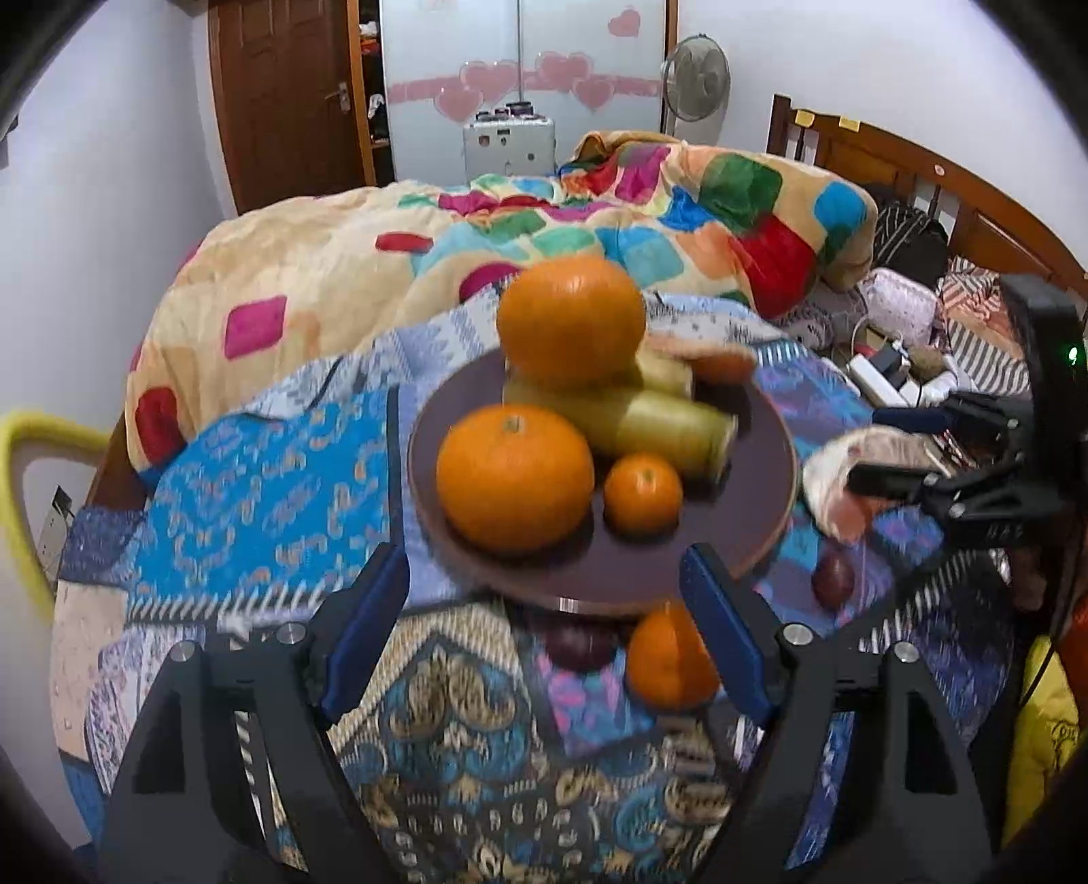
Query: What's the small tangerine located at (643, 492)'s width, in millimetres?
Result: 33
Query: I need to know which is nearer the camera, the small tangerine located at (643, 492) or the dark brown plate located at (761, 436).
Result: small tangerine
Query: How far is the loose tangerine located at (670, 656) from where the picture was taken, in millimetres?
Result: 115
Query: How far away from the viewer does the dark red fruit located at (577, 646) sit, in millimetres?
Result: 139
